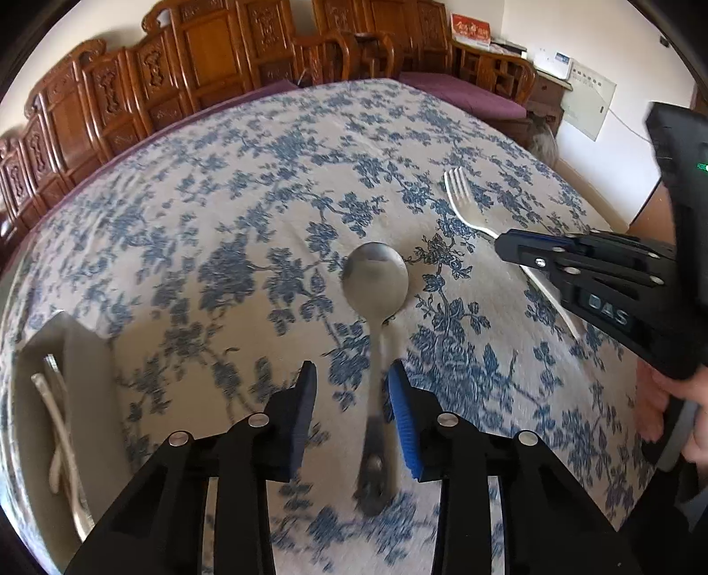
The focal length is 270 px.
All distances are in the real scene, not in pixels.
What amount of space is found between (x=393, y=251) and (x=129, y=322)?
21.6 cm

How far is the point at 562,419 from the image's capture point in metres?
0.126

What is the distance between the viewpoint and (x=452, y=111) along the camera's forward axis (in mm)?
371

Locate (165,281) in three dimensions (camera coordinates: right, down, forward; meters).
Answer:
(-0.157, -0.017, 0.187)

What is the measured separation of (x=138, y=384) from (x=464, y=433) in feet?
0.660

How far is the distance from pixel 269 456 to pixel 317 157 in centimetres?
28.5

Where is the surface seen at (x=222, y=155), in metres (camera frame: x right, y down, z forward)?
(-0.173, -0.192, 0.292)

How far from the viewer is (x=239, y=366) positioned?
0.501 ft

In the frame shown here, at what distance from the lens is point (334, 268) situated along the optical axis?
7.43 inches

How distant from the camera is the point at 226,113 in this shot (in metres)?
0.395

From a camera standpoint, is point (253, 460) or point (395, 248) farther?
point (395, 248)

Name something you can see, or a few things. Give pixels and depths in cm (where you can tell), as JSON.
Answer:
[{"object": "metal spoon", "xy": [375, 283], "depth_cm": 16.7}, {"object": "grey metal tray", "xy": [89, 354]}, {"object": "pale fork", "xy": [460, 199], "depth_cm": 19.2}]

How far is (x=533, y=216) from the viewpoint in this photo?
22.2 centimetres

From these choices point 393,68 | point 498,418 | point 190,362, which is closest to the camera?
point 498,418

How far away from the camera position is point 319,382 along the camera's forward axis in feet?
0.485

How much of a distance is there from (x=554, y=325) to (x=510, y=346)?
4.8cm

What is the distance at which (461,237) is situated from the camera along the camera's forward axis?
20.4cm

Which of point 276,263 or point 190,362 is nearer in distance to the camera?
point 190,362
